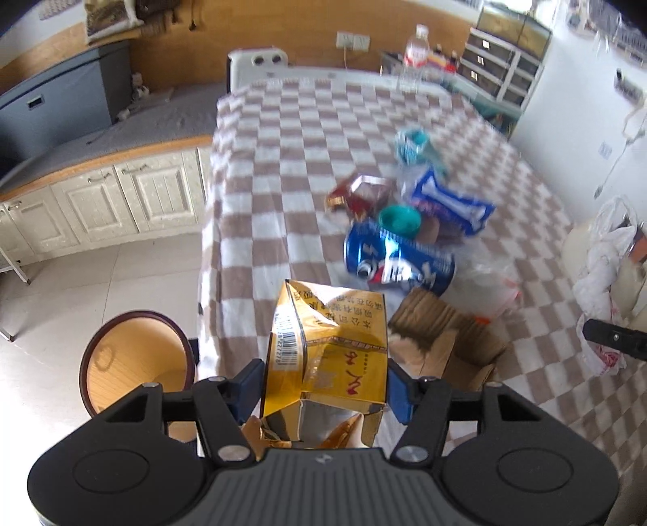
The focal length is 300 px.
How long is the blue can at pixel (378,256) please?
a. 10.2 centimetres
b. 21.3 centimetres
c. 4.9 centimetres
d. 44.7 centimetres
a
How wide does the blue can at pixel (378,256) measure?
a. 2.4 centimetres
b. 4.2 centimetres
c. 7.2 centimetres
b
How far is the blue can at pixel (378,256) from where the picture was taken?
a. 38.3 centimetres
b. 17.4 centimetres
c. 25.8 centimetres
d. 11.8 centimetres
c
Depth of the torn cardboard box at pixel (439,342) from the viewer?
a. 22.8 centimetres
b. 41.4 centimetres
a
